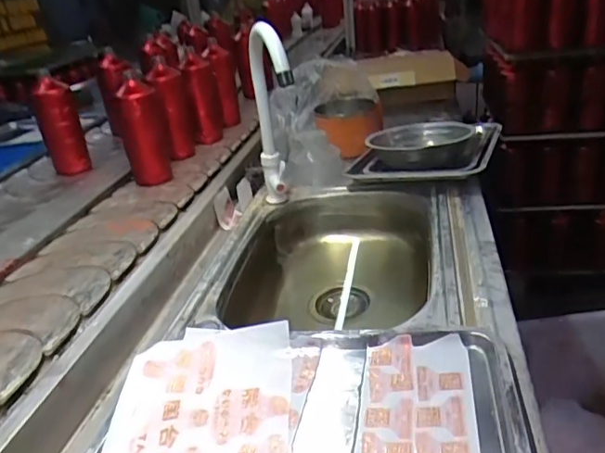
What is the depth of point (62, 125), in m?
1.097
